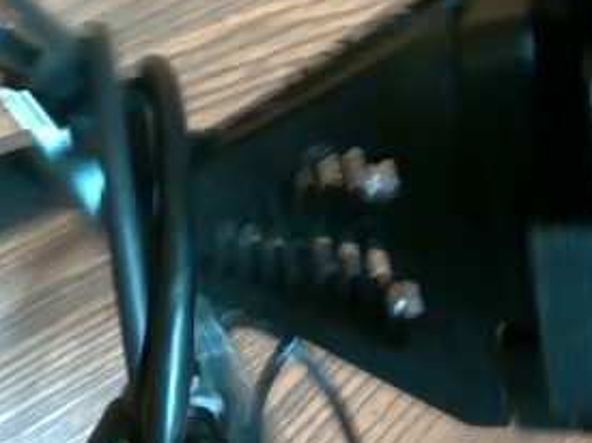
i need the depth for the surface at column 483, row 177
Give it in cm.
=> 10.0
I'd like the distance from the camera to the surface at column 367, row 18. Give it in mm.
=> 382
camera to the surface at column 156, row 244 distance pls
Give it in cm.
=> 8.9
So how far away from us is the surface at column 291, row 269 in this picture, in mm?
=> 132
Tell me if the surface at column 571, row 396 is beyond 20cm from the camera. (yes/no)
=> no
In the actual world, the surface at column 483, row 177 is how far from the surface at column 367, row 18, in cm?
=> 30.0
